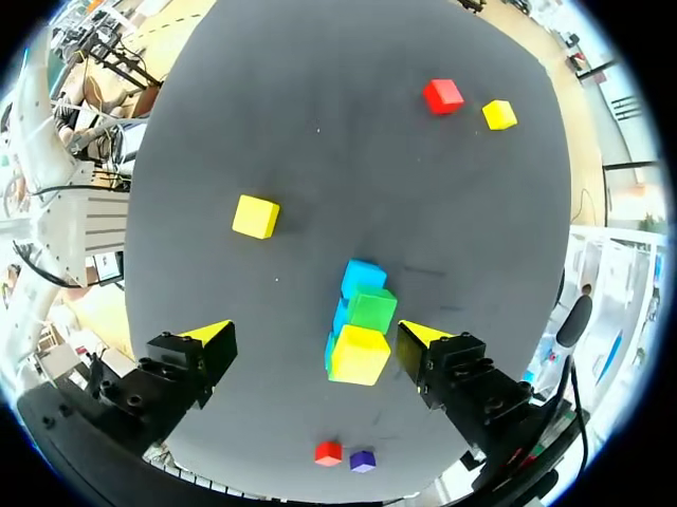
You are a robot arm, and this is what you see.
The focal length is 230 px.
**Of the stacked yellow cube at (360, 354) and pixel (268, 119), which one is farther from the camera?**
Pixel (268, 119).

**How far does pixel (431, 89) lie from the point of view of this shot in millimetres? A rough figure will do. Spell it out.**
One hundred seventy-three millimetres.

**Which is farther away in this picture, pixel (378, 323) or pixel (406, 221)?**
Pixel (406, 221).

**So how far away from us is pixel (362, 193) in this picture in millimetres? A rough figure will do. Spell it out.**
Two hundred five millimetres.

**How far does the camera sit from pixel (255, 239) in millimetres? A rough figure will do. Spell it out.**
Two hundred nine millimetres.

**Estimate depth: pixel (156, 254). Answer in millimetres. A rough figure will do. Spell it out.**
Two hundred twelve millimetres.

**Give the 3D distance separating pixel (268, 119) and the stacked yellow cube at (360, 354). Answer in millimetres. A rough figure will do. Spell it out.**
Two hundred twenty-three millimetres.

